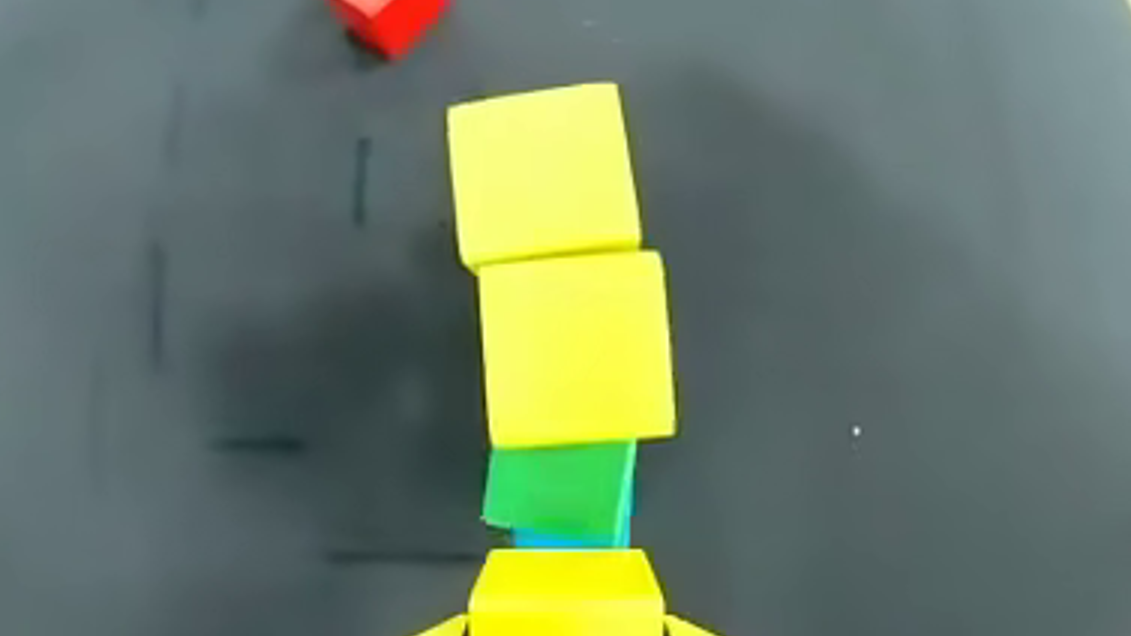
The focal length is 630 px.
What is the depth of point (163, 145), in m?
0.199
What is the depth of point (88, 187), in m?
0.200
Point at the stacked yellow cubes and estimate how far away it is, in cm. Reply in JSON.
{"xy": [580, 346], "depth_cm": 10.2}
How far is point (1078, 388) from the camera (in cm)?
18.4
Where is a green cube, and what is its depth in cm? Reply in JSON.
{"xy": [562, 493], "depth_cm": 13.1}
